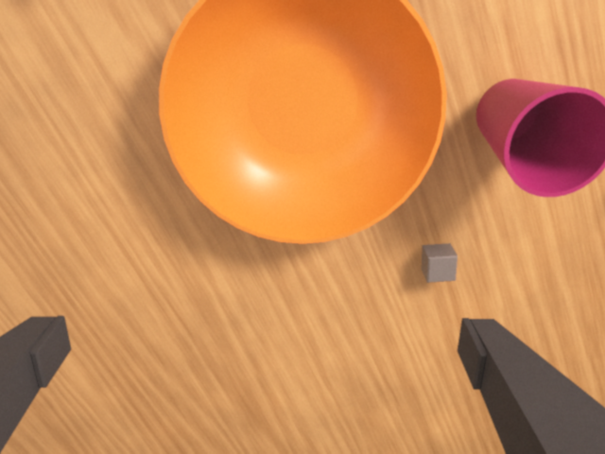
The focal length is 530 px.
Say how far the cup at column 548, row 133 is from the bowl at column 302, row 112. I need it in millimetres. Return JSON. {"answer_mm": 179}
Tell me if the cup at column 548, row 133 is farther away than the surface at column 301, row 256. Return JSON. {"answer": false}
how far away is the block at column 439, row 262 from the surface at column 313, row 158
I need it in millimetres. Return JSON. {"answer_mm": 133}
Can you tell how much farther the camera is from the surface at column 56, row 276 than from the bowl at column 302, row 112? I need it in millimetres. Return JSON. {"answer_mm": 61}
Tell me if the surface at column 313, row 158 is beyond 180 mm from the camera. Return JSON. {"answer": true}
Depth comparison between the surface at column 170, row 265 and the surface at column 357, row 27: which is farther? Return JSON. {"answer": "surface at column 170, row 265"}
